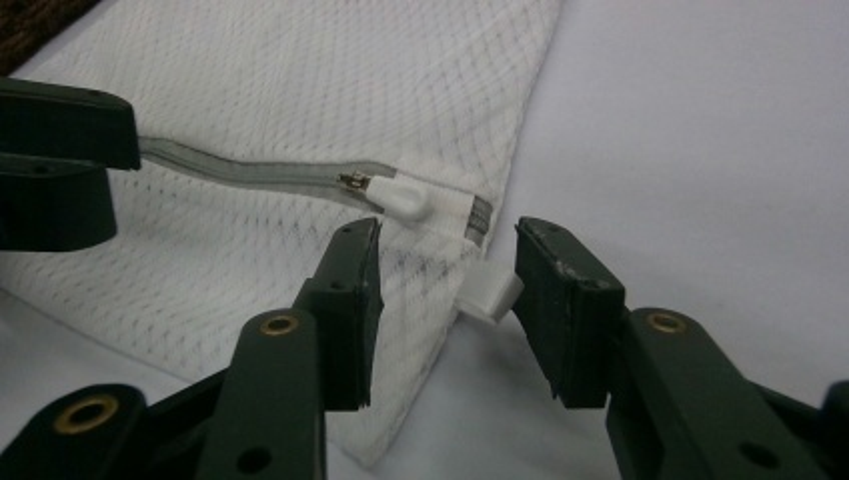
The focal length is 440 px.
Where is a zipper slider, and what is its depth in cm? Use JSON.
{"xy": [401, 197], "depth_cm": 12.6}
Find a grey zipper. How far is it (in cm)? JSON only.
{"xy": [301, 179], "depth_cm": 15.1}
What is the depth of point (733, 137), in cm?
13.3
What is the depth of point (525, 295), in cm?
9.4
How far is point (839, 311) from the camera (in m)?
0.102
